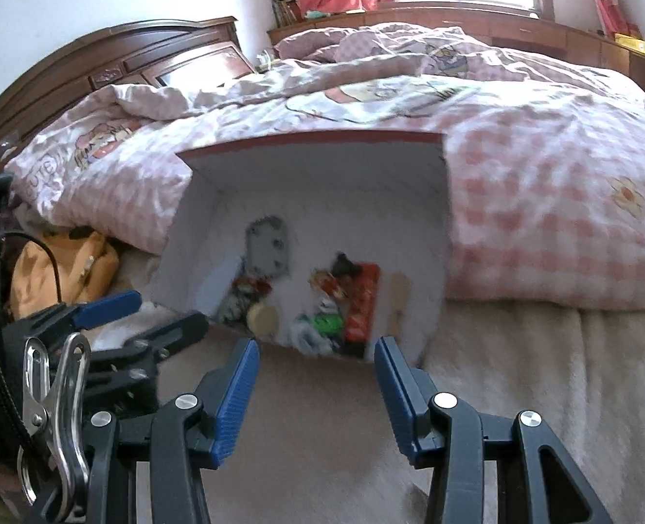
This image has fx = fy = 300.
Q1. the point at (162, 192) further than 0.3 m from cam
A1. Yep

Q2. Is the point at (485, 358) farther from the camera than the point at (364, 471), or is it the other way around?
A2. point at (485, 358)

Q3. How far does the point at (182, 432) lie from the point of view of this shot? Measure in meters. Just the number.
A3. 0.061

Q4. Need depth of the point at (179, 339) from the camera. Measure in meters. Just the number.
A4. 0.140

